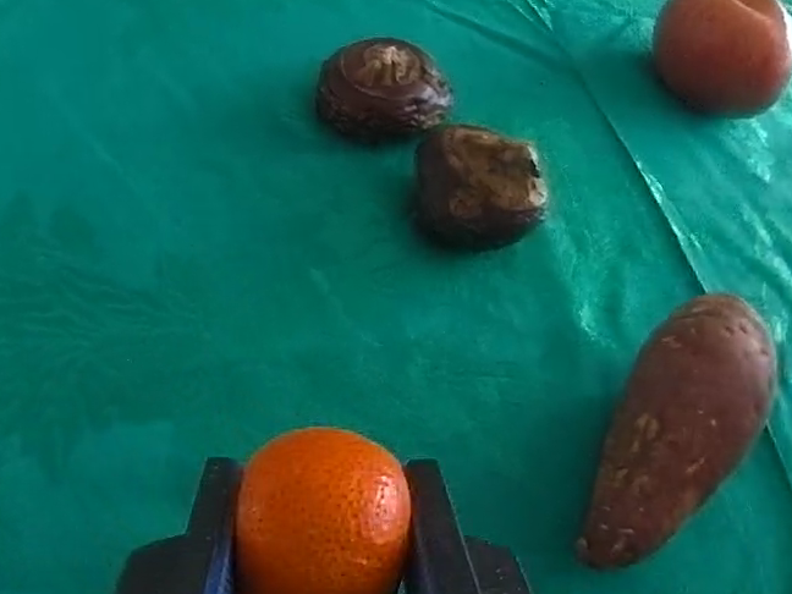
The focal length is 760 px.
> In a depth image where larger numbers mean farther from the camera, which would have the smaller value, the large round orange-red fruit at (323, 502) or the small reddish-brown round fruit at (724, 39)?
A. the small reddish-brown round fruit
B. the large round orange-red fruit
B.
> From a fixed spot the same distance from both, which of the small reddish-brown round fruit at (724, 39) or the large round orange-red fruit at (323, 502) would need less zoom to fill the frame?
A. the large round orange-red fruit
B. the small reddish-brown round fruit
B.
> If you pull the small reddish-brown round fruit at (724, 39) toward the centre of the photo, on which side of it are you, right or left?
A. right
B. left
B.
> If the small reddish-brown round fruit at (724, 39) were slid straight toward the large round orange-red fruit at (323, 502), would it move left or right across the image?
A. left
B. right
A.
